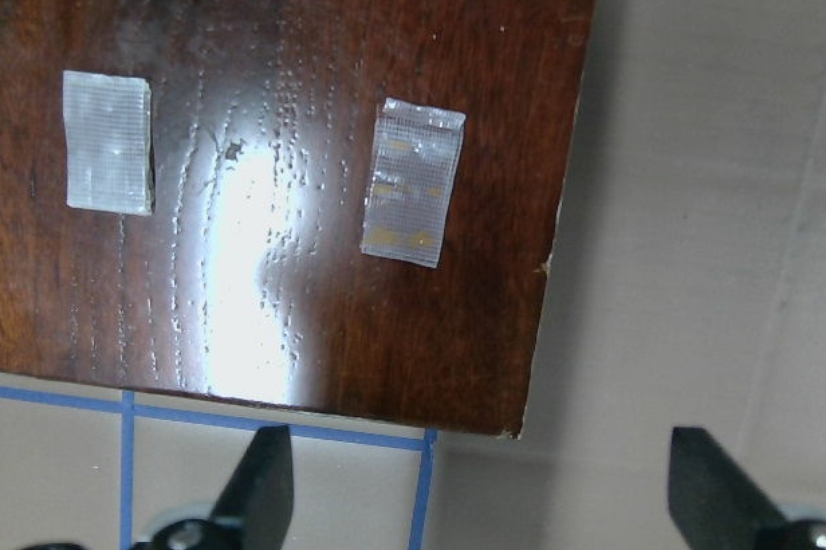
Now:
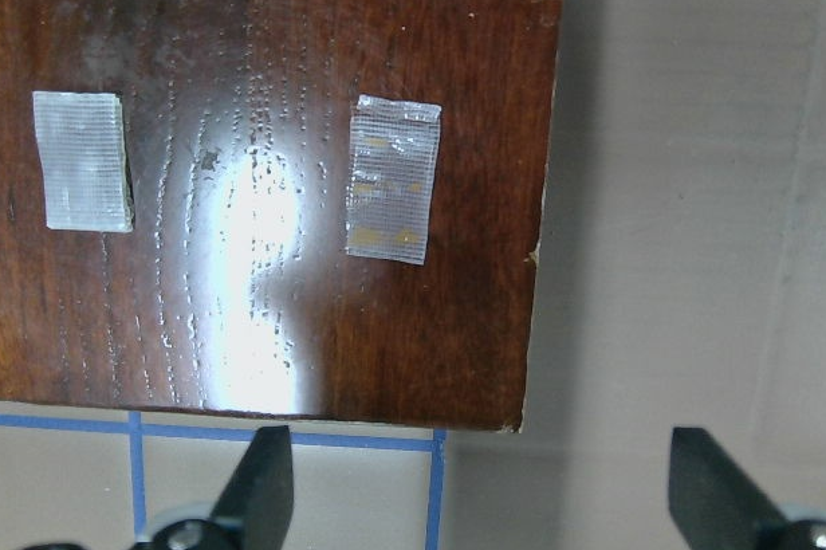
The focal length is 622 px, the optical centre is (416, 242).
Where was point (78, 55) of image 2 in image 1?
[111, 39]
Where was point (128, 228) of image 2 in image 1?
[147, 212]
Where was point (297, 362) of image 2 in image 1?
[304, 356]
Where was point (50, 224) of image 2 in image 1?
[70, 202]
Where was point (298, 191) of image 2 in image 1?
[318, 187]
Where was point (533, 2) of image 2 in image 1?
[563, 20]
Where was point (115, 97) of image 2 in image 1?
[145, 82]
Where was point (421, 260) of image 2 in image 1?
[435, 264]
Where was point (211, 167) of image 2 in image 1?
[234, 157]
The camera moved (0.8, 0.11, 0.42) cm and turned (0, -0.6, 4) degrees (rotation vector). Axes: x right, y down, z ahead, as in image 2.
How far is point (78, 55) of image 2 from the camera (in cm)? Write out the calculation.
Same point in image 1: (111, 39)
Lens distortion: small
With the camera's turn undone = (111, 39) rotated by (0, 0.6, -4) degrees = (106, 61)
Shift in x = 106 - 78 = 28 px
Pixels from centre = 106 - 416 = -310 px
Depth = (focal length × move right - pixels from centre × move ahead) / shift = (622 × 0.8 - (-310) × 0.42) / 28 = (497.6 - (-130.2)) / 28 = 627.8 / 28 = 22.4 cm
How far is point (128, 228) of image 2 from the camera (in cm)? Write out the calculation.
Same point in image 1: (147, 212)
Lens distortion: small
With the camera's turn undone = (147, 212) rotated by (0, 0.6, -4) degrees = (153, 231)
Shift in x = 153 - 128 = 25 px
Pixels from centre = 153 - 416 = -263 px
Depth = (focal length × move right - pixels from centre × move ahead) / shift = (622 × 0.8 - (-263) × 0.42) / 25 = (497.6 - (-110.46)) / 25 = 608.06 / 25 = 24.3 cm
